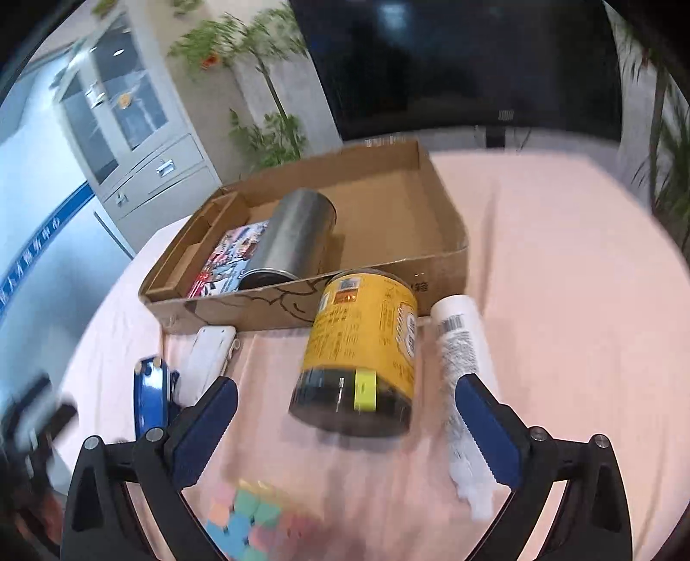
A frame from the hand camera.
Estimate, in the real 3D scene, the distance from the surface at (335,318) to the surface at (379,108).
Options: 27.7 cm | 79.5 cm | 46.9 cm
79.5 cm
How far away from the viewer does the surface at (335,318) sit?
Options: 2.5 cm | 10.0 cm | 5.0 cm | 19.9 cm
19.9 cm
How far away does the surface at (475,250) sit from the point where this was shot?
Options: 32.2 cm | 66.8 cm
32.2 cm
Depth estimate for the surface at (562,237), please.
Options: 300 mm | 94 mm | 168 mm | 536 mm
300 mm
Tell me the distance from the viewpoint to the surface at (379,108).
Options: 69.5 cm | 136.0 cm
69.5 cm
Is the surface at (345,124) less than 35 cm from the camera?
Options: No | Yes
No
